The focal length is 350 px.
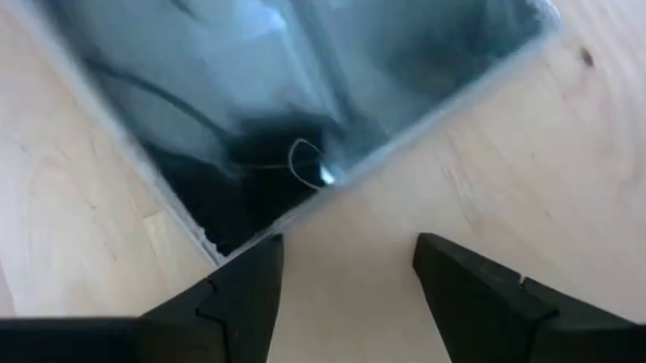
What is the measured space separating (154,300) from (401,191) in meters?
0.08

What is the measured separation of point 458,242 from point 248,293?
6.3 centimetres

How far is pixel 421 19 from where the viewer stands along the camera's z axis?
106 mm

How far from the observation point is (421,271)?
104 millimetres

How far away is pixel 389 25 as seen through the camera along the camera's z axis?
106 mm

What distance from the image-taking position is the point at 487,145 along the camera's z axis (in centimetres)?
10.4

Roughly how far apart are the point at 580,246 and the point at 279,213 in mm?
87

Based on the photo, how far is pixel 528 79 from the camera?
10.5 cm

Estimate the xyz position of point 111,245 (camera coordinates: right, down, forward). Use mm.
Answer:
(-63, 19, 105)

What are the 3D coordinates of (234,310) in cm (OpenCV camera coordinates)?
(-1.6, 2.3, 6.3)

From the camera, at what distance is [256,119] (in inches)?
4.21

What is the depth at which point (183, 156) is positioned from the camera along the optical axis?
107 millimetres

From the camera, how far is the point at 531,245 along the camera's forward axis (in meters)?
0.10

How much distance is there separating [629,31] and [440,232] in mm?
80

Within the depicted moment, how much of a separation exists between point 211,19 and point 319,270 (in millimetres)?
82

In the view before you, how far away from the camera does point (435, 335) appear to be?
104 millimetres

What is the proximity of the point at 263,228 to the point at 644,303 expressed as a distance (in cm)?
11.1

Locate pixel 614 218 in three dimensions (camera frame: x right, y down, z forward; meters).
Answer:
(0.084, 0.011, 0.101)
